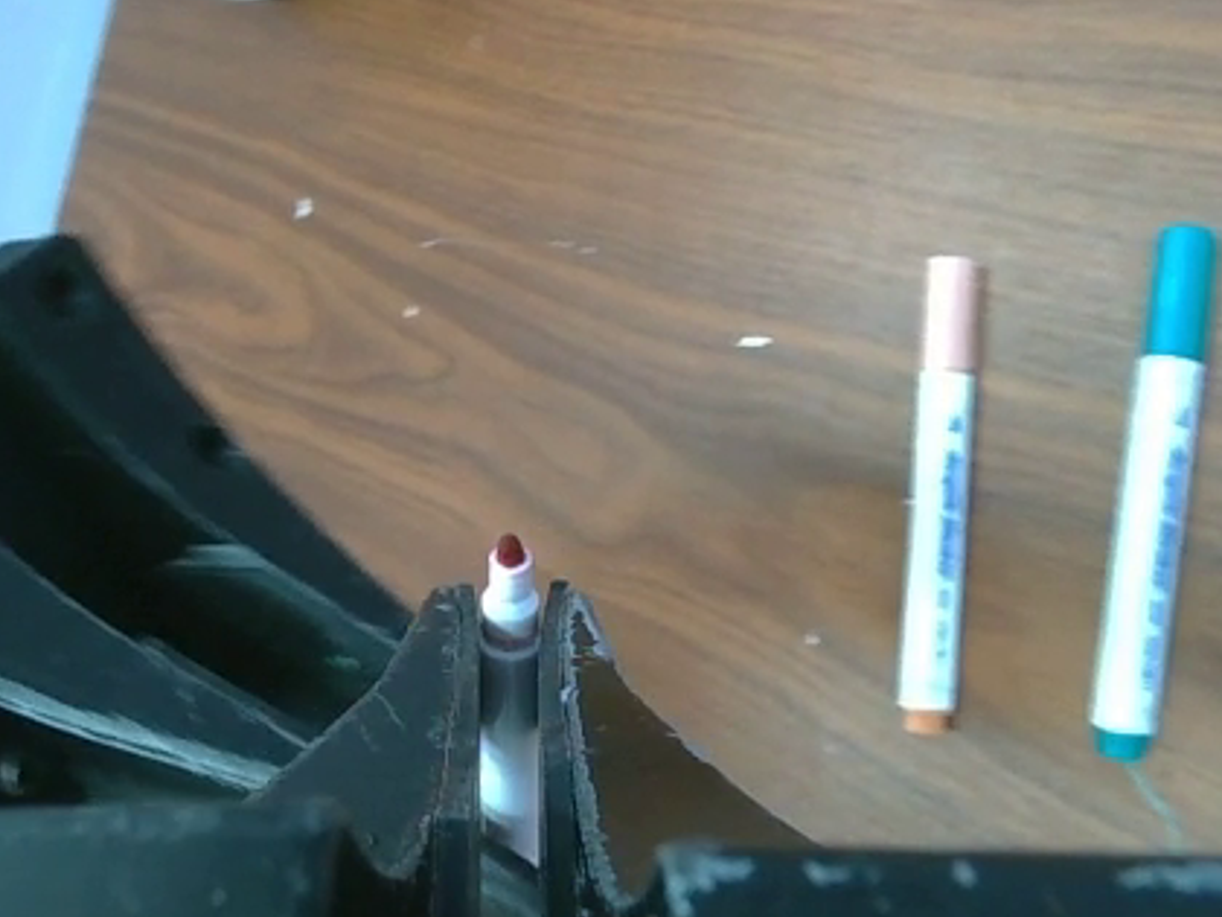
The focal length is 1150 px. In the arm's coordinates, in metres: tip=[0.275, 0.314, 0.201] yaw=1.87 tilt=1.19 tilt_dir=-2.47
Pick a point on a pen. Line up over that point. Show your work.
Pen: at (1171, 374)
Spot straight below the gripper: (1011, 642)
Offset right in the picture ~ 0.043 m
Offset up in the picture ~ 0.059 m
Picture right, in the arm's axes = (cos(yaw), sin(yaw)) = (cos(1.87), sin(1.87)) = (-0.295, 0.956)
Picture up, in the arm's axes = (-sin(yaw), cos(yaw)) = (-0.956, -0.295)
Move = offset right * picture right + offset up * picture up = 0.043 * (-0.295, 0.956) + 0.059 * (-0.956, -0.295) = (-0.069, 0.024) m
Goal = tip + move = (0.275, 0.314) + (-0.069, 0.024) = (0.206, 0.338) m
Distance to move = sqrt((-0.069)**2 + 0.024**2) = 0.073 m
Lined up before the move (within 0.02 m)? 0.073 >= 0.02, so no
